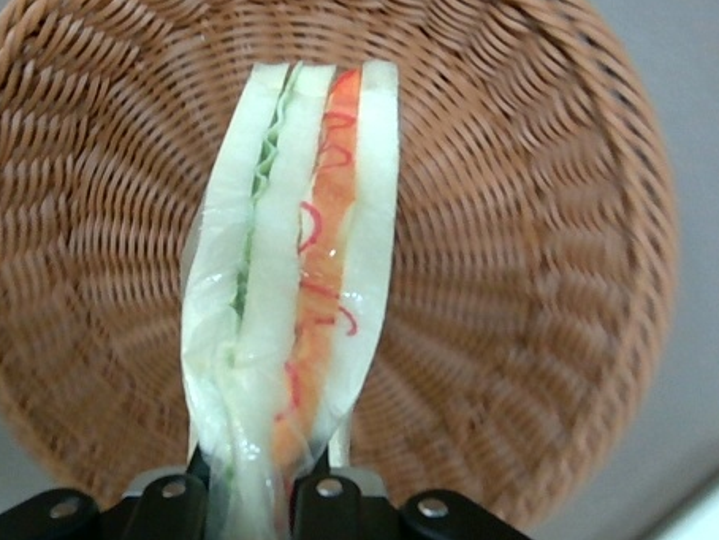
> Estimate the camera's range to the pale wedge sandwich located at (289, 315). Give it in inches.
5.8 in
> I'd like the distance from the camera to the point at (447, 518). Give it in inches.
4.3 in
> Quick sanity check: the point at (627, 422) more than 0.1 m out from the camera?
yes
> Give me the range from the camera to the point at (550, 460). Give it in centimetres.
25.9 cm
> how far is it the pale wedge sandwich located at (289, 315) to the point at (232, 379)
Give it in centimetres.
2.0 cm
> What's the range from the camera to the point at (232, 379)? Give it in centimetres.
14.1 cm
